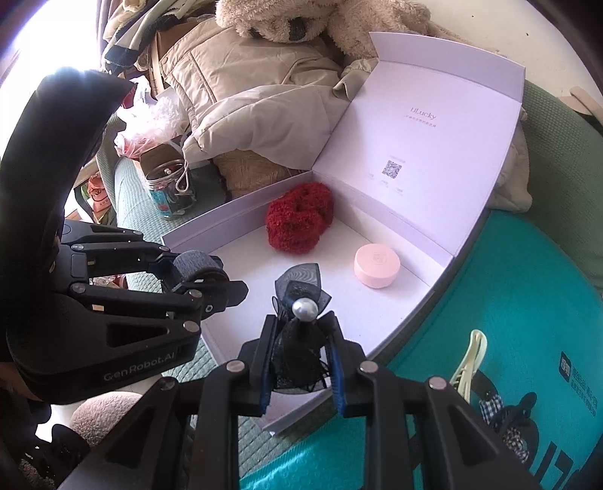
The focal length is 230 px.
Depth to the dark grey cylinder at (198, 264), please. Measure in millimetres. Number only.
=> 135
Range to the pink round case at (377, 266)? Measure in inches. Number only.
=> 9.2
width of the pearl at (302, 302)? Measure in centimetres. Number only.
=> 1.1
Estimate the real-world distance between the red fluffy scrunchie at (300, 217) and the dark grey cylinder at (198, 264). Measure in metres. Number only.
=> 0.145
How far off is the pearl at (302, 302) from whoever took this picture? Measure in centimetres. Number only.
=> 9.9
